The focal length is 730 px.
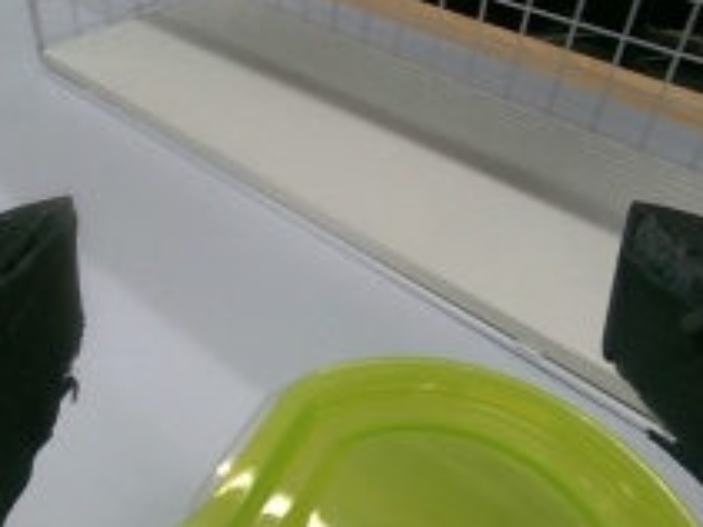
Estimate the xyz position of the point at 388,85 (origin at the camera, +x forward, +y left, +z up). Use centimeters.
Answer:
(42.0, -2.1, 10.4)

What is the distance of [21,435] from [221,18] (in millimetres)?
448

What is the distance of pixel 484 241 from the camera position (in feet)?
1.04

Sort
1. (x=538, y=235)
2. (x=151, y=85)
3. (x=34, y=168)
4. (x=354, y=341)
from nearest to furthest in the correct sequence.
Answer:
(x=354, y=341)
(x=538, y=235)
(x=34, y=168)
(x=151, y=85)

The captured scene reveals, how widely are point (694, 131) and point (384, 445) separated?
0.33 metres

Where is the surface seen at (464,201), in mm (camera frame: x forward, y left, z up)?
(338, -51, 29)

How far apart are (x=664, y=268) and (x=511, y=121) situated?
32.3 centimetres

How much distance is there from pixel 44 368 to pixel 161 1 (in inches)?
18.30

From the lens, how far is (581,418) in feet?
0.62

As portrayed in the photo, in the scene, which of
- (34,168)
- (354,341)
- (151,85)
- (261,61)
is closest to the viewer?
(354,341)

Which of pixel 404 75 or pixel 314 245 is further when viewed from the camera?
pixel 404 75

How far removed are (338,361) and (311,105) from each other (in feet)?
0.57

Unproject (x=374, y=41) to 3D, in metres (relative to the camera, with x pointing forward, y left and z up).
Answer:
(0.466, -0.015, 0.144)

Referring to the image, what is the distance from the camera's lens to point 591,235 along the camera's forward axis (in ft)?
1.07

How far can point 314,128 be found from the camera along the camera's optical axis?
37.7 centimetres

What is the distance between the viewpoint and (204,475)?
0.772 feet

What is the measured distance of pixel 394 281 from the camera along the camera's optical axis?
1.026ft

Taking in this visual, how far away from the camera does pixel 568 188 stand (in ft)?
1.16

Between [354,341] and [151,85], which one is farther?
[151,85]

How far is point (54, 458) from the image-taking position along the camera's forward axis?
0.23 meters

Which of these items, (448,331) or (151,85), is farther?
(151,85)

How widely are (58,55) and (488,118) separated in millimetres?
259

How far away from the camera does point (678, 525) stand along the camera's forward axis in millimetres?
174
